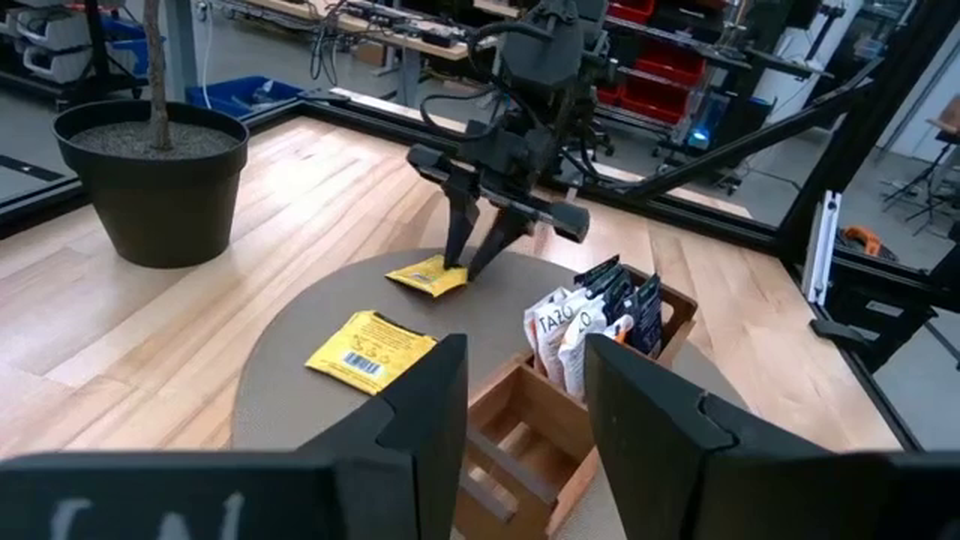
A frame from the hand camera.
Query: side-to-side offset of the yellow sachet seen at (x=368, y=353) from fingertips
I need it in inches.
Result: Left by 4 inches
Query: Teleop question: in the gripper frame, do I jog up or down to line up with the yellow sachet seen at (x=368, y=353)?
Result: Down
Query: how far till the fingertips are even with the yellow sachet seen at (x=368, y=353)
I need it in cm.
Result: 21 centimeters
